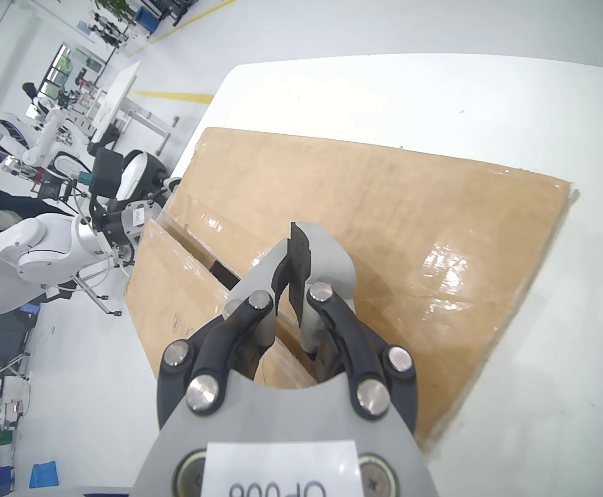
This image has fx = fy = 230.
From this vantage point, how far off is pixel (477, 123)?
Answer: 9.6 inches
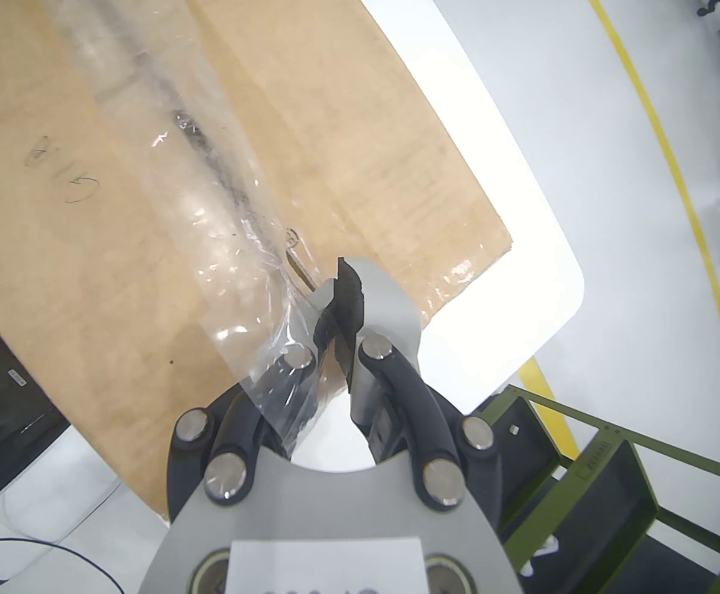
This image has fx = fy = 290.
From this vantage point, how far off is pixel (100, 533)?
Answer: 25.4 inches
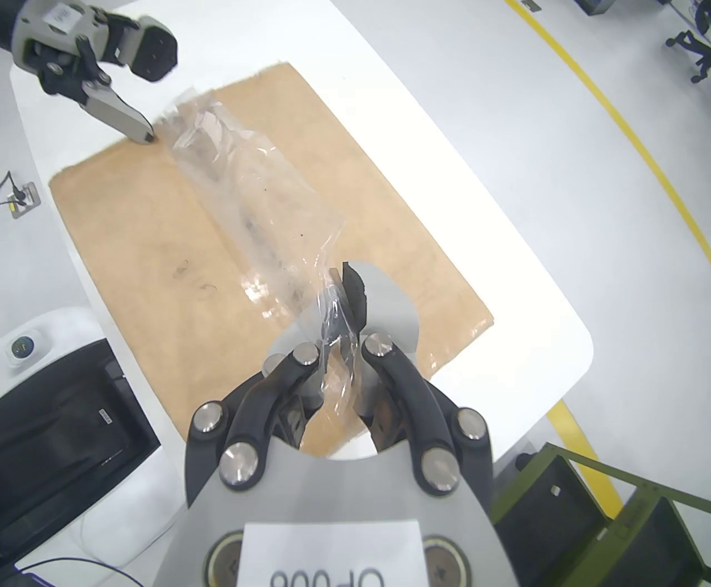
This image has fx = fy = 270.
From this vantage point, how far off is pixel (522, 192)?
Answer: 48.4 inches
